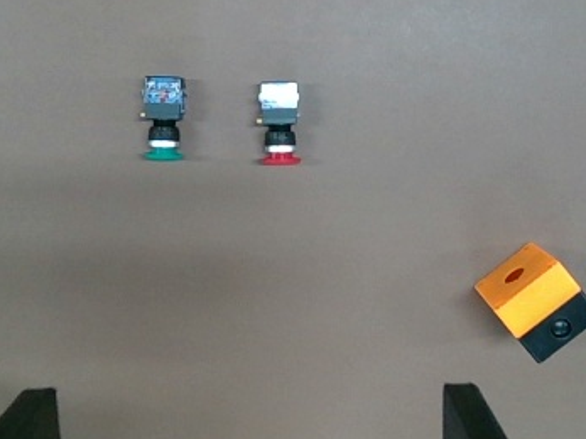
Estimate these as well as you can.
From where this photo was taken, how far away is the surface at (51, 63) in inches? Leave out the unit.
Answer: 24.4
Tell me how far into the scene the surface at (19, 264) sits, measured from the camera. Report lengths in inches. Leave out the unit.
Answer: 26.1
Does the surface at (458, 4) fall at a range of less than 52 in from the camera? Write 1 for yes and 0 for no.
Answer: 1
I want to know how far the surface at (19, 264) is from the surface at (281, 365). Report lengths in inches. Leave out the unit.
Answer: 11.2
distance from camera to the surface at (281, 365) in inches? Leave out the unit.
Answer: 26.9
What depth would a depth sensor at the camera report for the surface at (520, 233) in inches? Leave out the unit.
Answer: 25.5
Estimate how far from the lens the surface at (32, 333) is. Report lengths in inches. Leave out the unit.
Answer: 26.7
